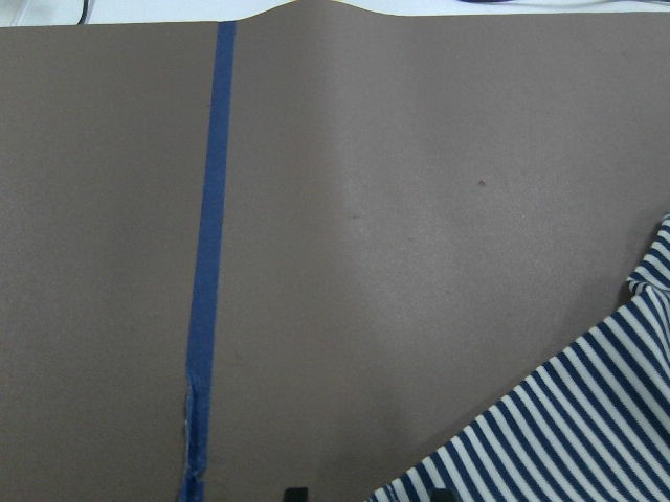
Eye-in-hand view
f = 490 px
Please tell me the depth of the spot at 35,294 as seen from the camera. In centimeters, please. Approximately 19.6 centimeters.
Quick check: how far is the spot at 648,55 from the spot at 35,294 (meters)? About 0.325 meters, straight-line.
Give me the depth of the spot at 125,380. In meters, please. It's 0.180 meters away.
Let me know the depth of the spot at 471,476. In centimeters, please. The camera is 16.3 centimeters from the spot at 471,476.
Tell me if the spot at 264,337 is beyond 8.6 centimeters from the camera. Yes.
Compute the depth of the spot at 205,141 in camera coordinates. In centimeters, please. Roughly 23.3 centimeters.
